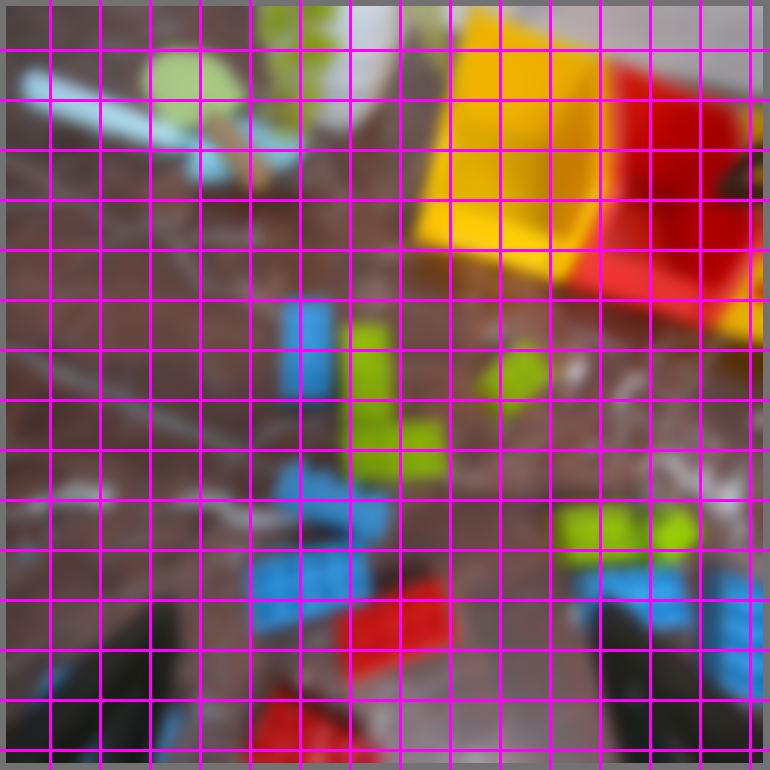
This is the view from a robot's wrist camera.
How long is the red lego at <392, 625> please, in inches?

2.5 in

